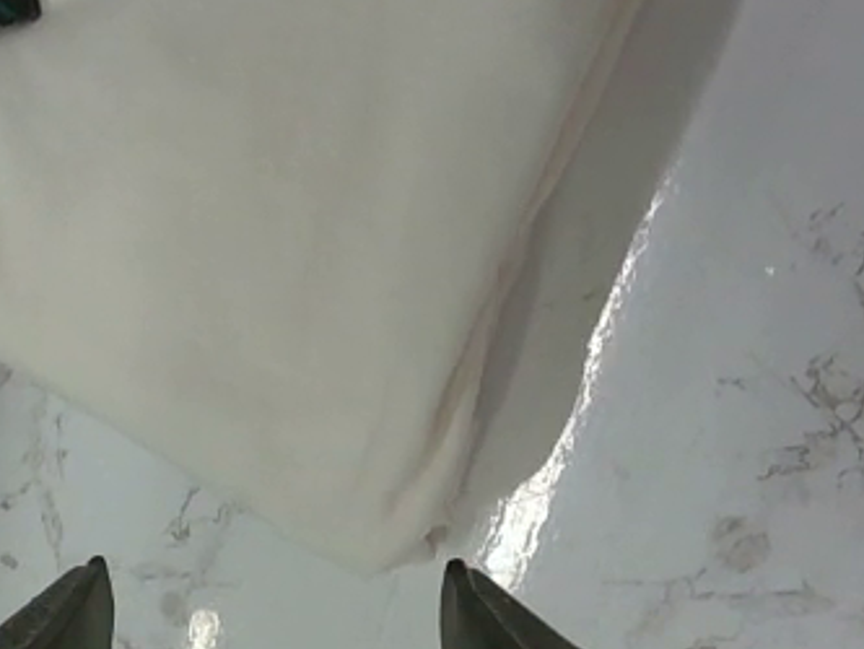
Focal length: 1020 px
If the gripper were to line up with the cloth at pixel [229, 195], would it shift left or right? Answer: That's left.
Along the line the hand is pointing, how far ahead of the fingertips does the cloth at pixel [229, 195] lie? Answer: 12.2cm or so.
